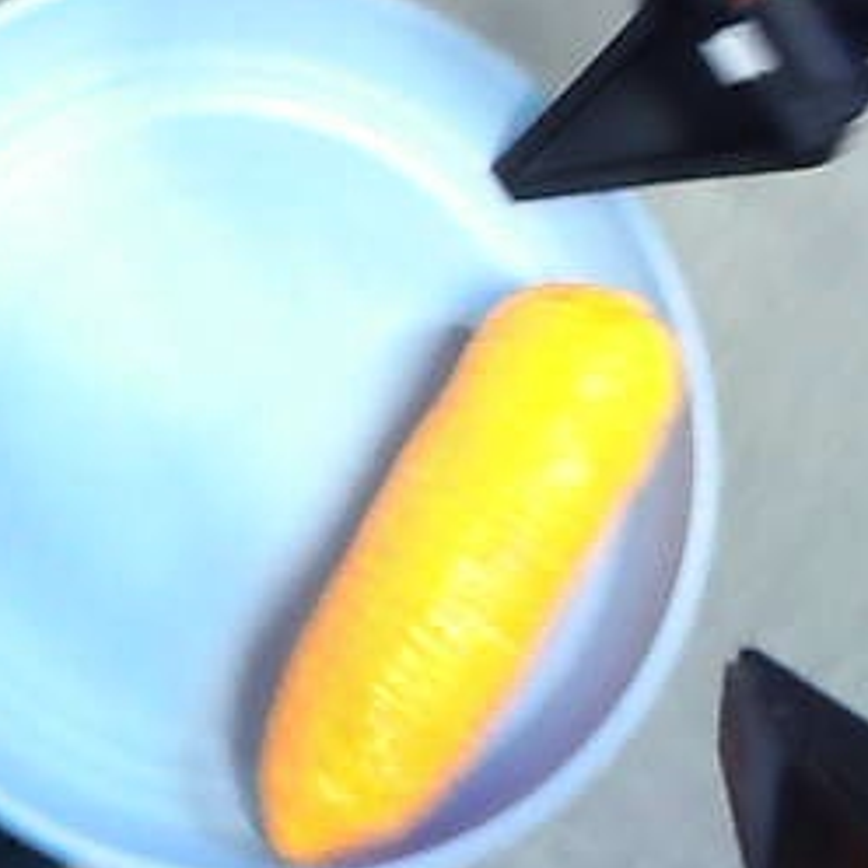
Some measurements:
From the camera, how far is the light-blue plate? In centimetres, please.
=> Approximately 43cm.
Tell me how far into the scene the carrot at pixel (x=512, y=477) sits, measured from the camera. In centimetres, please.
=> Approximately 36cm.
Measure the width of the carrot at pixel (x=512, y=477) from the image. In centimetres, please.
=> Approximately 5cm.
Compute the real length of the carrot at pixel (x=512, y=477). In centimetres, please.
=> Approximately 15cm.
